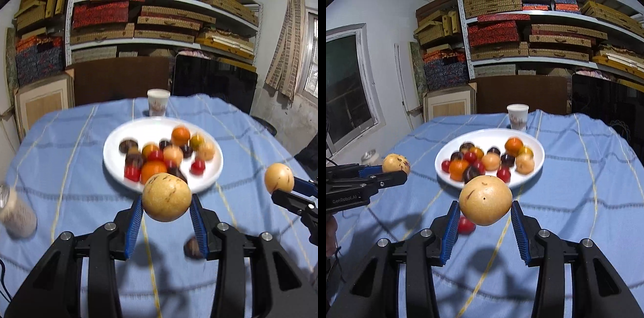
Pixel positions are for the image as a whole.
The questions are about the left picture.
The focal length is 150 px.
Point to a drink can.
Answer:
[12, 212]

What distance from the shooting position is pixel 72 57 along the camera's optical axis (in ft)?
2.957

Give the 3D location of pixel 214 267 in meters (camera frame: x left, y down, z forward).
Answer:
(-0.080, 0.161, 0.169)

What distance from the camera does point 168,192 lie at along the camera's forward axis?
0.098 m

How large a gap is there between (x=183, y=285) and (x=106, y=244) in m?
0.166

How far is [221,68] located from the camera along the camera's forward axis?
44.75 inches

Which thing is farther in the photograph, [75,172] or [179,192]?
[75,172]

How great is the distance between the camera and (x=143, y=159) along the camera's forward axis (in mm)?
285

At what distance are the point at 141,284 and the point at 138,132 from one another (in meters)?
0.329

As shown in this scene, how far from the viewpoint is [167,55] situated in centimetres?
114.5

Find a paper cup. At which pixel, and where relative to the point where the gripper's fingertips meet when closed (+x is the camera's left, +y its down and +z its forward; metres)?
(158, 106), offset (0.008, -0.202, 0.319)

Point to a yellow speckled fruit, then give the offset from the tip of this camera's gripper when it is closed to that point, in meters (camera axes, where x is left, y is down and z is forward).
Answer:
[167,197], offset (0.000, -0.012, -0.033)

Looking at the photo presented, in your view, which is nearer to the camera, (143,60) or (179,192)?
(179,192)

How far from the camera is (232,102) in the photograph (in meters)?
1.398

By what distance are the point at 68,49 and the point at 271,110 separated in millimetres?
2084

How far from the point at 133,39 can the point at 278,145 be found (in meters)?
1.245

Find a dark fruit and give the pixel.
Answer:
[191,247]

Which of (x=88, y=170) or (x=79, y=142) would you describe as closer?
(x=88, y=170)

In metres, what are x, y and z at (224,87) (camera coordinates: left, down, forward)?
(-0.643, -0.717, 1.269)

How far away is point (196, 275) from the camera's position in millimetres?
161

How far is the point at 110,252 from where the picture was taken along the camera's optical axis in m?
0.061
